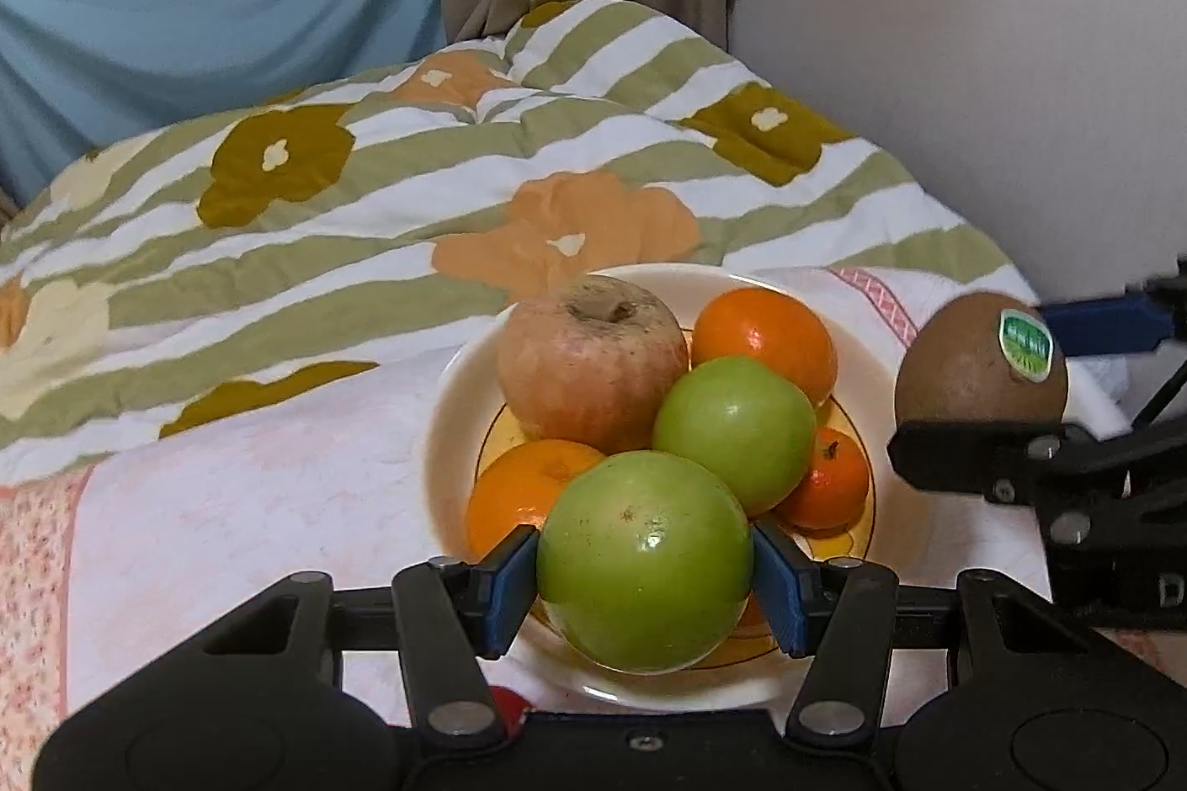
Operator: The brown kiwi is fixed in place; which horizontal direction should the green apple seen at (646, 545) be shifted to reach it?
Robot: Right.
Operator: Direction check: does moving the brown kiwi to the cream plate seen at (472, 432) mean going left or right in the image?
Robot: Left.
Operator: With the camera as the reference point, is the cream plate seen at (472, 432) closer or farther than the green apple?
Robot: Farther.
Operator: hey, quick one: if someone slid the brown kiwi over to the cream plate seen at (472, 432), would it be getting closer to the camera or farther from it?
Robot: Farther.
